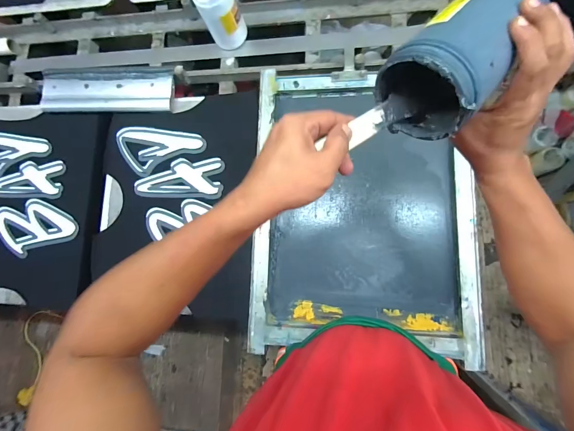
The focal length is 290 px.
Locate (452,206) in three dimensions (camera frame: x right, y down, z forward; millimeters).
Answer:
(362, -20, 645)

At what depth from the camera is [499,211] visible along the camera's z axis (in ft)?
1.147

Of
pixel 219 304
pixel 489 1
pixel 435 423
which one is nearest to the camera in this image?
pixel 435 423

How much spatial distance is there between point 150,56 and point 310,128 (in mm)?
836

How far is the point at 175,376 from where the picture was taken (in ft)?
4.949

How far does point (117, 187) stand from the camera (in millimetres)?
791

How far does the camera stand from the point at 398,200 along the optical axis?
68.3cm

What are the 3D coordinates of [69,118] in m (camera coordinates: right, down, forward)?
(-0.652, -0.289, 0.882)

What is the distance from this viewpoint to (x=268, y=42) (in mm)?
825

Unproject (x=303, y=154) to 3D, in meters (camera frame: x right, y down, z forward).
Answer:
(0.014, -0.052, 0.248)

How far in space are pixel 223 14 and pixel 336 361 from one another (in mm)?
786

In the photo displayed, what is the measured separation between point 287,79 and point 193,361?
1.410m

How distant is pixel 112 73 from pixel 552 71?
3.113 ft

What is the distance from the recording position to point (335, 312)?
2.156 ft

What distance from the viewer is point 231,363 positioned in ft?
4.802

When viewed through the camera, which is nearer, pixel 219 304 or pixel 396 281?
pixel 396 281

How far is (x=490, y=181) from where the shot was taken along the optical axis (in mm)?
341

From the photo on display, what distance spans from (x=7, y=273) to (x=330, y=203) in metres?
0.857

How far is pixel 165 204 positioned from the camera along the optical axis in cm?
78.5

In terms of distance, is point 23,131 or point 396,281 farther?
point 23,131

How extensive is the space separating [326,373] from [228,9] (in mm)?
801

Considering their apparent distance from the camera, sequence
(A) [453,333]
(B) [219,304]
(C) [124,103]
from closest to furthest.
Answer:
(A) [453,333], (C) [124,103], (B) [219,304]

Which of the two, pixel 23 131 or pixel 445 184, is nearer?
pixel 445 184
